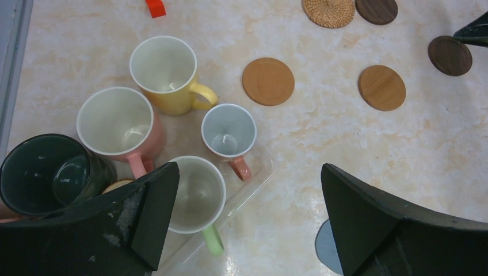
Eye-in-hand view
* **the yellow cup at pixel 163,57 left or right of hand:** Left
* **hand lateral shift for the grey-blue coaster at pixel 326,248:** 11.5 centimeters to the right
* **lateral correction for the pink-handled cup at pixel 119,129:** 18.6 centimeters to the left
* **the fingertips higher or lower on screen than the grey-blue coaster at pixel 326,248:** Higher
